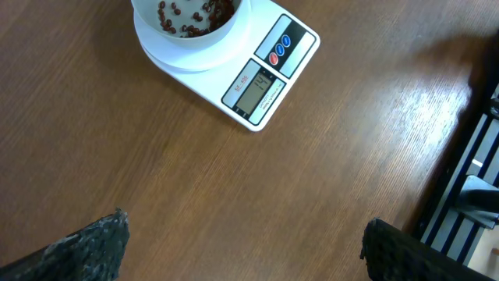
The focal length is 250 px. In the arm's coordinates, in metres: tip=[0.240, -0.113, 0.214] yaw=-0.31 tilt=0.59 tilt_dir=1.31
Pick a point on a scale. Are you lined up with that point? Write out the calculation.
Scale: pixel (242, 72)
Where the gripper would land: (253, 192)
Offset right in the image ~ -0.017 m
Offset up in the image ~ 0.147 m
Image right, in the arm's axes = (cos(yaw), sin(yaw)) = (cos(-0.31), sin(-0.31)) = (0.952, -0.305)
Image up, in the arm's axes = (-sin(yaw), cos(yaw)) = (0.305, 0.952)
Move = offset right * image right + offset up * image up = -0.017 * (0.952, -0.305) + 0.147 * (0.305, 0.952) = (0.029, 0.145) m
New position = tip + move = (0.240, -0.113) + (0.029, 0.145) = (0.269, 0.032) m
Distance to move = sqrt(0.029**2 + 0.145**2) = 0.148 m
Lined up (within 0.02 m)? 0.148 >= 0.02, so no
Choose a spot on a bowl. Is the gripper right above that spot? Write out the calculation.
Bowl: pixel (210, 39)
Where the gripper would land: (253, 192)
Offset right in the image ~ -0.048 m
Offset up in the image ~ 0.165 m
Image right, in the arm's axes = (cos(yaw), sin(yaw)) = (cos(-0.31), sin(-0.31)) = (0.952, -0.305)
Image up, in the arm's axes = (-sin(yaw), cos(yaw)) = (0.305, 0.952)
Move = offset right * image right + offset up * image up = -0.048 * (0.952, -0.305) + 0.165 * (0.305, 0.952) = (0.005, 0.172) m
New position = tip + move = (0.240, -0.113) + (0.005, 0.172) = (0.245, 0.059) m
Distance to move = sqrt(0.005**2 + 0.172**2) = 0.172 m
Lined up (within 0.02 m)? 0.172 >= 0.02, so no
